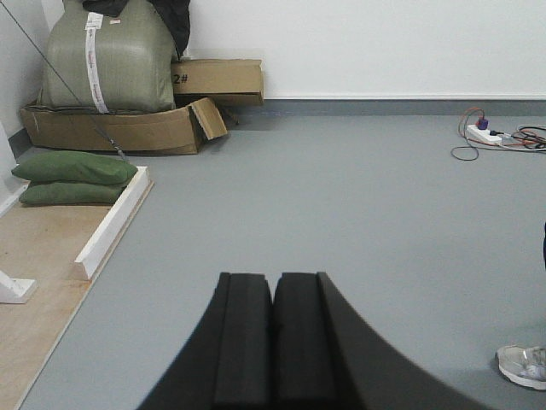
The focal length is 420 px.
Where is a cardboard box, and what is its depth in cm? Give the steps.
Position in the image: (230, 81)
Edges: (217, 60), (217, 103)
Size in the image = 103 − 60 = 43 px
True size ≈ 24.8 cm
Distance from the camera = focal length × true size / size in the image = 420 × 24.8 / 43 = 242.2 cm
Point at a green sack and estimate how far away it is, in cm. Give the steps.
Position in the image: (54, 166)
Edges: (74, 180), (75, 151)
Size in the image = √((75 − 74)² + (180 − 151)²) = 29 px
True size ≈ 12.6 cm
Distance from the camera = focal length × true size / size in the image = 420 × 12.6 / 29 = 182.5 cm
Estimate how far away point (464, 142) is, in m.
2.29
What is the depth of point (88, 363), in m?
1.16
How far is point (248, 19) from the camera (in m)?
2.39
